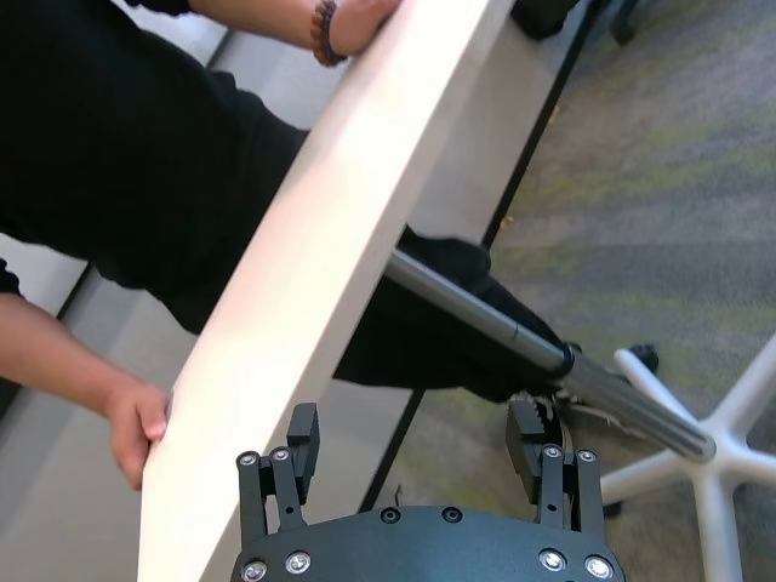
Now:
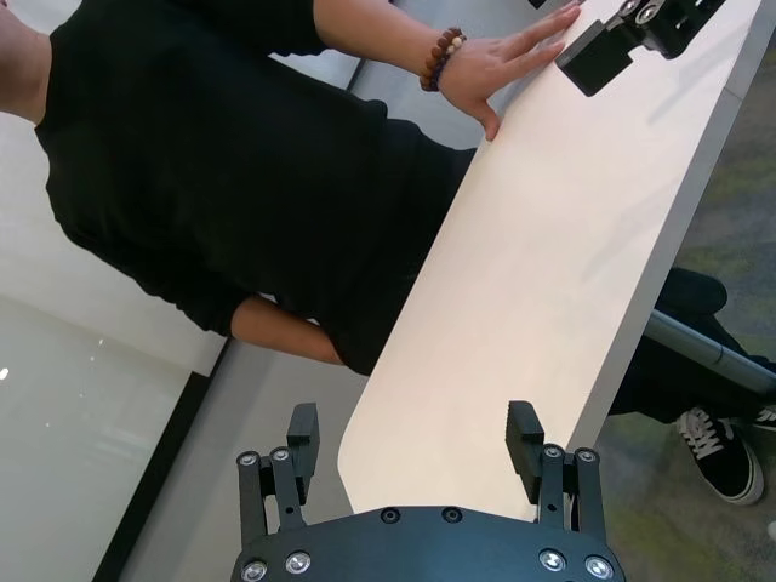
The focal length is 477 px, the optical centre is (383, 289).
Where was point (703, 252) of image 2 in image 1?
[547, 251]
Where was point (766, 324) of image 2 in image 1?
[589, 317]
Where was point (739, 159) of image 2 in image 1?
[581, 171]
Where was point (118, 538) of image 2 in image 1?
out of view
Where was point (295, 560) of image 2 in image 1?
on the gripper
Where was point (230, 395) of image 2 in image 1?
hidden
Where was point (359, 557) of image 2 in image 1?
on the gripper
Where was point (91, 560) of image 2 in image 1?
out of view
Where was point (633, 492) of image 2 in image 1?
[473, 471]
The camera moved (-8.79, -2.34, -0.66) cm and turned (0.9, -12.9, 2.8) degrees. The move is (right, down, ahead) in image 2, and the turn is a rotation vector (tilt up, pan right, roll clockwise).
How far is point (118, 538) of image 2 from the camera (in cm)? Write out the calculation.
In image 1: out of view, so can't triangulate
Depth by eye ≈ 127.8 cm
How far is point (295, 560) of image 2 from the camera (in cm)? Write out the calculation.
In image 1: it moves with the camera, so can't triangulate
Depth by eye ≈ 10.2 cm
